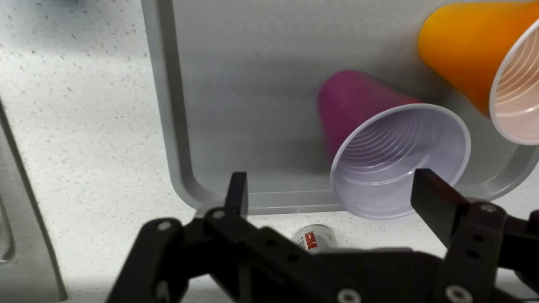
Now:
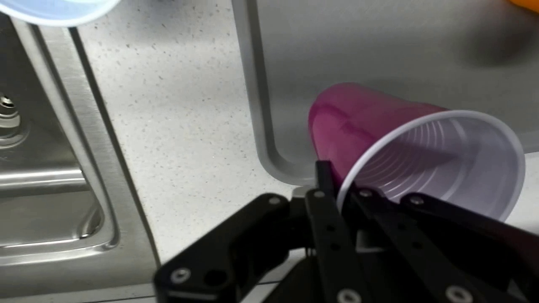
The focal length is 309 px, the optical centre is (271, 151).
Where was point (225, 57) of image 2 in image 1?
[141, 77]
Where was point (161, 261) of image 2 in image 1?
[64, 280]
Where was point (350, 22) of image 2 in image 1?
[272, 61]
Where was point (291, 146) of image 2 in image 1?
[210, 174]
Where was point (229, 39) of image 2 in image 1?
[146, 60]
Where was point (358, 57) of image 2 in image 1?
[279, 95]
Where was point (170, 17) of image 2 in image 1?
[82, 29]
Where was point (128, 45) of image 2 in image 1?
[33, 51]
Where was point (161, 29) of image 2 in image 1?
[71, 40]
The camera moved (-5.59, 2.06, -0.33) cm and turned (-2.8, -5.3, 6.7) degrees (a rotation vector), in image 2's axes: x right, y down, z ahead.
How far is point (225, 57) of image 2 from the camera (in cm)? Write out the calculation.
Match in image 1: (141, 77)
Lens distortion: small
Without the rotation = (141, 77) rotated by (2.8, 5.3, -6.7) degrees = (164, 78)
Disparity in x = 164 - 225 = -61 px
Pixels from centre = 164 - 271 = -107 px
Depth = (focal length * move right - pixels from centre * move ahead) / disparity = (309 * (-5.59) - (-107) * (-0.33)) / (-61) = (-1727.31 - 35.31) / (-61) = -1762.62 / (-61) = 28.9 cm
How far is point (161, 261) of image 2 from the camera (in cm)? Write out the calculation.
Match in image 1: (64, 280)
Lens distortion: small
Without the rotation = (64, 280) rotated by (2.8, 5.3, -6.7) degrees = (121, 276)
Disparity in x = 121 - 161 = -40 px
Pixels from centre = 121 - 271 = -150 px
Depth = (focal length * move right - pixels from centre * move ahead) / disparity = (309 * (-5.59) - (-150) * (-0.33)) / (-40) = (-1727.31 - 49.5) / (-40) = -1776.81 / (-40) = 44.4 cm
